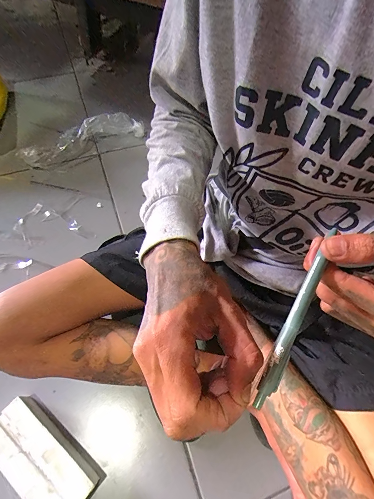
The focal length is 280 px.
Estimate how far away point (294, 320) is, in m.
0.198
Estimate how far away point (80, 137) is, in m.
0.712
